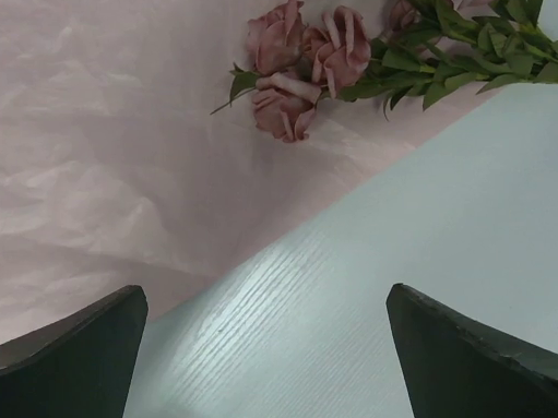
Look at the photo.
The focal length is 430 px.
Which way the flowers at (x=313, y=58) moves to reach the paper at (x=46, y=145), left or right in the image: left.
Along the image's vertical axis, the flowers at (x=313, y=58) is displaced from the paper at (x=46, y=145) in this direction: up.
